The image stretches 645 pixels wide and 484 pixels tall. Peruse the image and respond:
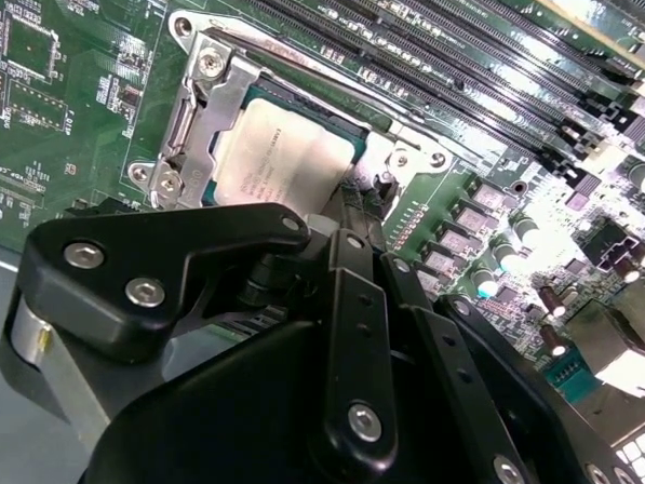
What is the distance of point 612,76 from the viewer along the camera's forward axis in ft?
0.422

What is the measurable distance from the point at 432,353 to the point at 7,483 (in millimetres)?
288

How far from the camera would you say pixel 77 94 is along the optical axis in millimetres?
146

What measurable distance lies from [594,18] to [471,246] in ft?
0.269

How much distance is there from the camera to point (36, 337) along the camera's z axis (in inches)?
2.81

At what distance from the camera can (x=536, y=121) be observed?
139mm

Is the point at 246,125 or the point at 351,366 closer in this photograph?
the point at 351,366

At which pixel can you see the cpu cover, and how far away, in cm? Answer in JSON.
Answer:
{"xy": [197, 107], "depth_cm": 14.0}

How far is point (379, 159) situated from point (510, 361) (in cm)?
7.5

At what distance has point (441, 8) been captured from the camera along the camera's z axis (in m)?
0.124

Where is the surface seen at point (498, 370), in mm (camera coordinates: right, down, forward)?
(42, 31, 103)

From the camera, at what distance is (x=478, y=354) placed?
10.7cm

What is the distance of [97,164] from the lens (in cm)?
15.9

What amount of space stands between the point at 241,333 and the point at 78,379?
0.462 ft

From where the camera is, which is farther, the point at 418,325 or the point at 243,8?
the point at 243,8

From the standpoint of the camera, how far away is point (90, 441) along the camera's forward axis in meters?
0.064

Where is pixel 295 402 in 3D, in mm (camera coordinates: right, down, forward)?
(-4, 26, 69)

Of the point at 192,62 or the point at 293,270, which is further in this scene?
the point at 192,62
